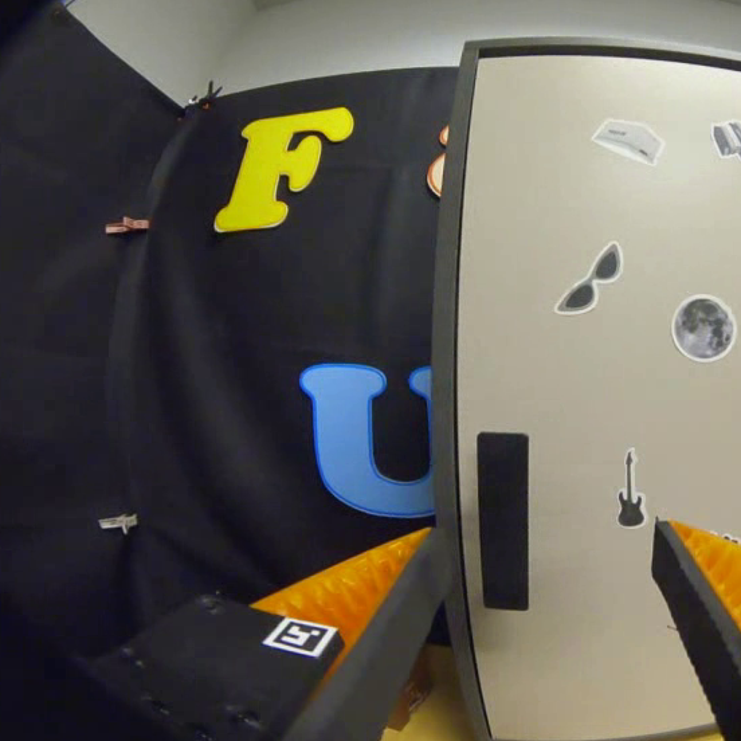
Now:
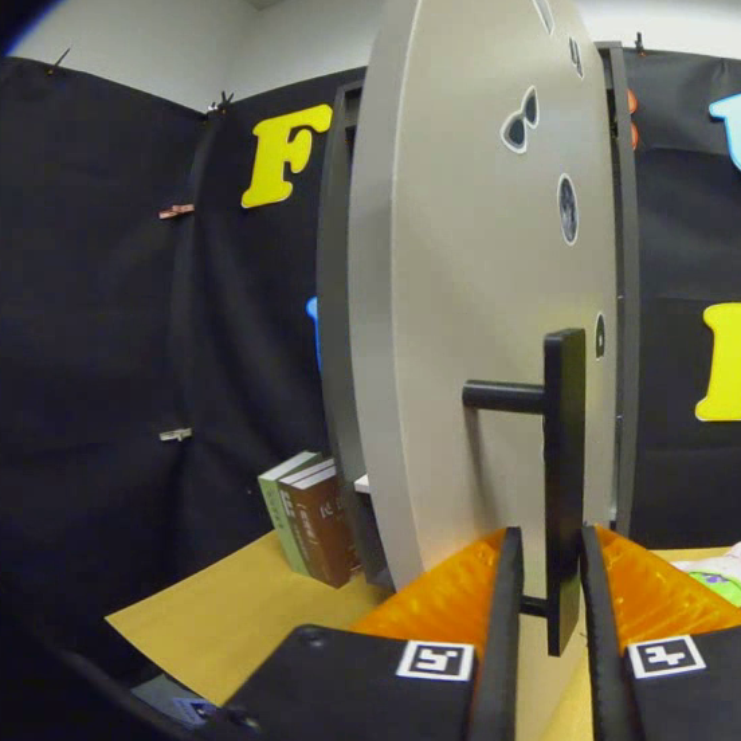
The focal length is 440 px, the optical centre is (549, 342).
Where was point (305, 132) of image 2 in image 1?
[313, 139]
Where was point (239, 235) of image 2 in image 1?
[204, 268]
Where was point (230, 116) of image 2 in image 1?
[213, 112]
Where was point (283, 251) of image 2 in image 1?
[267, 297]
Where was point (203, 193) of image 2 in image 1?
[162, 207]
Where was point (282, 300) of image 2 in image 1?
[263, 360]
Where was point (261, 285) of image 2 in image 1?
[233, 331]
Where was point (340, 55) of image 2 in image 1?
[348, 59]
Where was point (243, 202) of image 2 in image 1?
[217, 223]
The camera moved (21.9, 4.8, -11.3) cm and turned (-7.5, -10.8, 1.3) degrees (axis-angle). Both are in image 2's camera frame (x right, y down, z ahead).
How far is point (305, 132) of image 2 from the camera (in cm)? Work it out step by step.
In image 1: (313, 139)
Lens distortion: too large to triangulate
Depth ≈ 78.1 cm
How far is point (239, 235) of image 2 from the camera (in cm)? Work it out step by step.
In image 1: (204, 268)
Lens distortion: too large to triangulate
Depth ≈ 83.1 cm
